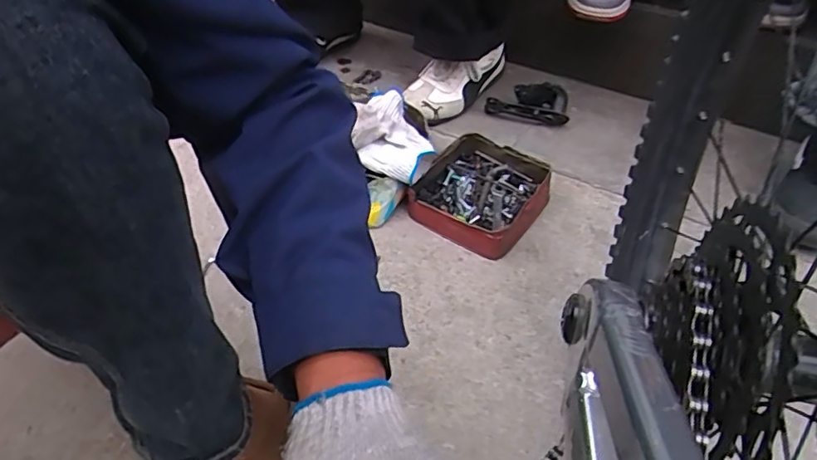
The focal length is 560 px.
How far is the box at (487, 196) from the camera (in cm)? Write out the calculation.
Opposite edges: (429, 167), (535, 220)
True size ≈ 16.7 cm
Size in pixels = √((535 - 429)² + (220 - 167)²) = 119 px
Depth = focal length · true size / size in pixels = 560 · 16.7 / 119 = 78.6 cm
